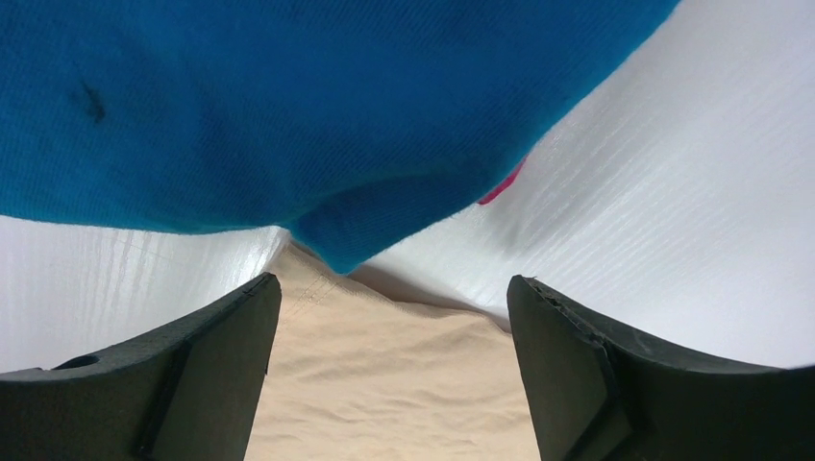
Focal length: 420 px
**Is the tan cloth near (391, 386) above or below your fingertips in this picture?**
below

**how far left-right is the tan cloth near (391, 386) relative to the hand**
0.6 cm left

